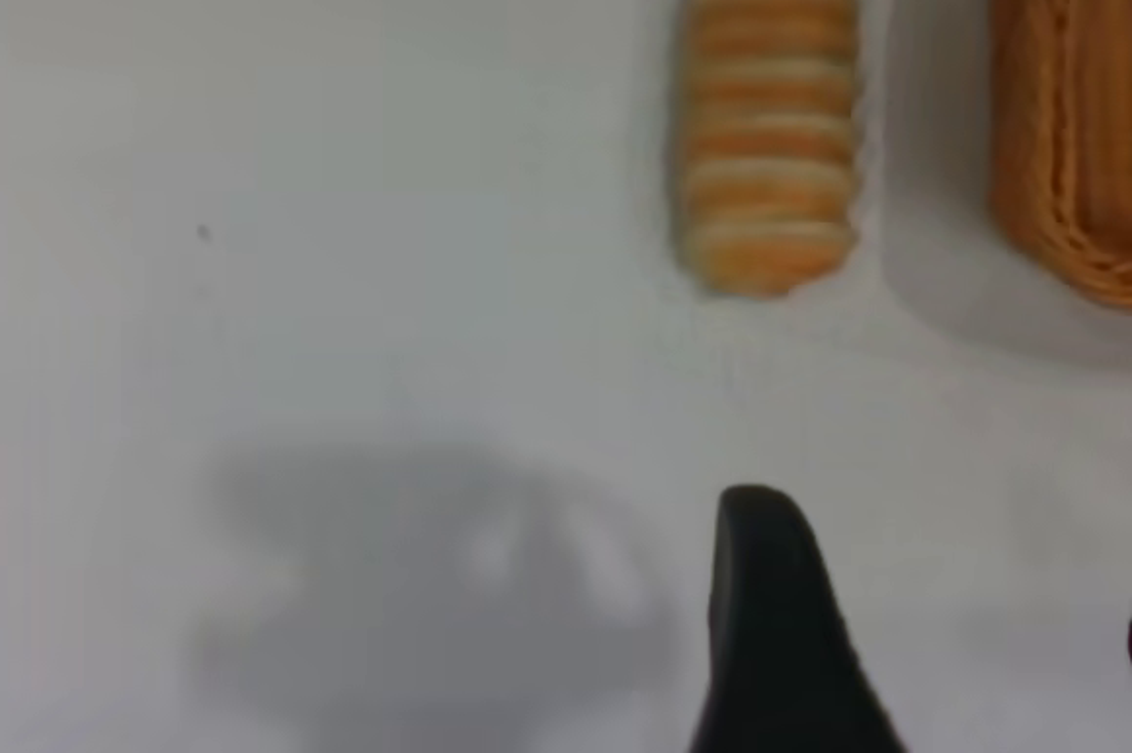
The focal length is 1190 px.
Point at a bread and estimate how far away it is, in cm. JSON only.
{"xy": [766, 90], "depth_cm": 40.4}
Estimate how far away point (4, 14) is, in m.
0.432
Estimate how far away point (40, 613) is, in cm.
39.9
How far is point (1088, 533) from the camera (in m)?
0.426
